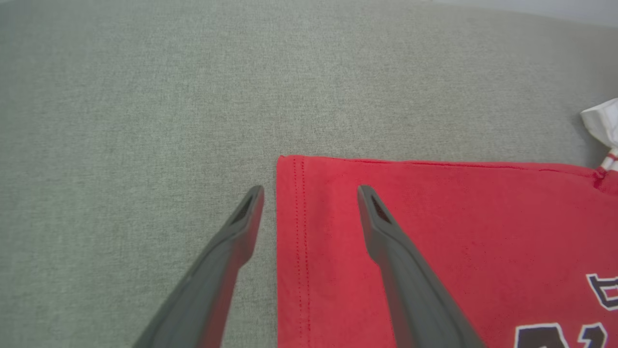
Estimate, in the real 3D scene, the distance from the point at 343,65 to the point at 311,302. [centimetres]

approx. 17 cm

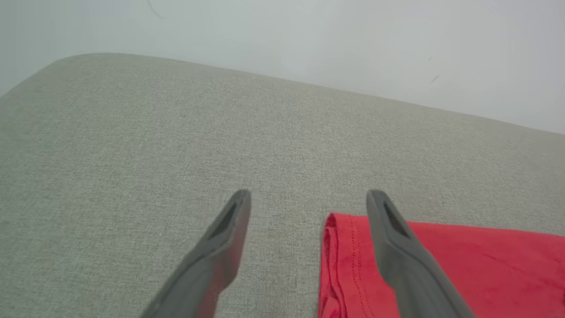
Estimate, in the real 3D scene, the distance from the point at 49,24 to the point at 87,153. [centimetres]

approx. 46 cm

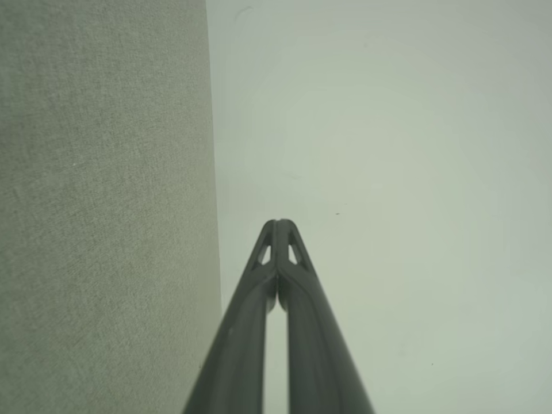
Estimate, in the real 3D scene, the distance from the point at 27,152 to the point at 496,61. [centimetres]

approx. 66 cm

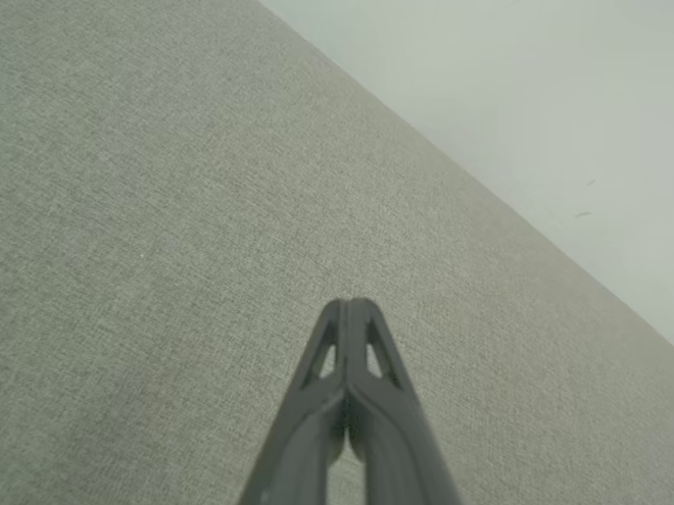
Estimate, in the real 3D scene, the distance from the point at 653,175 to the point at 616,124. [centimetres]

approx. 9 cm

